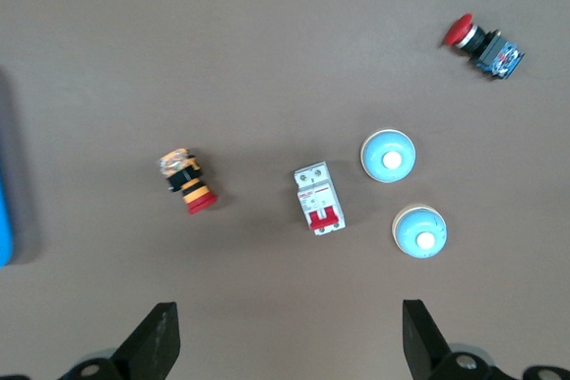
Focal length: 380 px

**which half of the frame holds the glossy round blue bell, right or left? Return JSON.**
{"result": "right"}

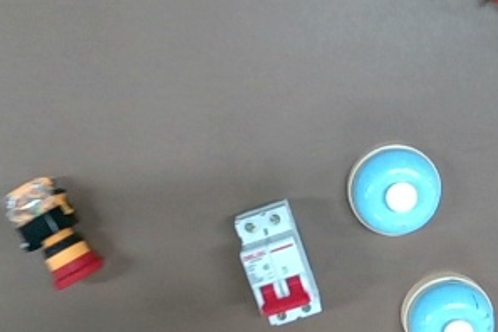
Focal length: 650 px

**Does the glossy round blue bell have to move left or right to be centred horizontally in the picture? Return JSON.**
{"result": "left"}

